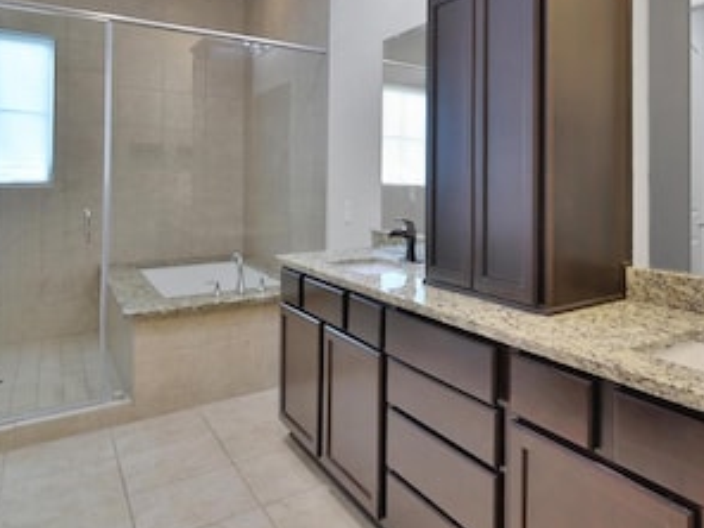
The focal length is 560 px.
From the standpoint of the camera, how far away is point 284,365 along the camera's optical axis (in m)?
2.80

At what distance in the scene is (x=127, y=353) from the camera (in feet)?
11.2

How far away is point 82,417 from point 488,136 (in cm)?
256

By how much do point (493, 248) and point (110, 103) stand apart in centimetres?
313

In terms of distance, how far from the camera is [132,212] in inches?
165

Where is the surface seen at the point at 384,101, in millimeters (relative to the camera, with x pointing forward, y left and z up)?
(2950, -201, 893)

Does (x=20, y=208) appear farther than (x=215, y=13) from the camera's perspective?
No

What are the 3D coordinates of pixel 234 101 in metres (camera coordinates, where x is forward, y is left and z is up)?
(4.42, 0.82, 1.28)

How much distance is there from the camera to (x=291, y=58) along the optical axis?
395cm

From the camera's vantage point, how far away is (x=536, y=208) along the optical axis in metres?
1.48

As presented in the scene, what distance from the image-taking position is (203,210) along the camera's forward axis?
451cm

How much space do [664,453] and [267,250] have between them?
11.9 feet

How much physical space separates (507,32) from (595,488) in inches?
47.6

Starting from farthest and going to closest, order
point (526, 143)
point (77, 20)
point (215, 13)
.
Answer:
point (215, 13), point (77, 20), point (526, 143)

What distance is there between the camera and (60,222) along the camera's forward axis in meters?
4.20

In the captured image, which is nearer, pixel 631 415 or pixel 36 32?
pixel 631 415

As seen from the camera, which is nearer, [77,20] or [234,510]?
[234,510]

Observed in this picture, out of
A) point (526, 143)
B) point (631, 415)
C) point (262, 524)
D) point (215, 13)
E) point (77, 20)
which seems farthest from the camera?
point (215, 13)

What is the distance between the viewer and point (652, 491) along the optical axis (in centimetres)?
102

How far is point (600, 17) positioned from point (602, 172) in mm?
472

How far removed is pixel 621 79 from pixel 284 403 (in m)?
2.07

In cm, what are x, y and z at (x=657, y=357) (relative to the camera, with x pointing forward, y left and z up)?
(112, -66, -20)

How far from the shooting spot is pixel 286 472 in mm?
2637
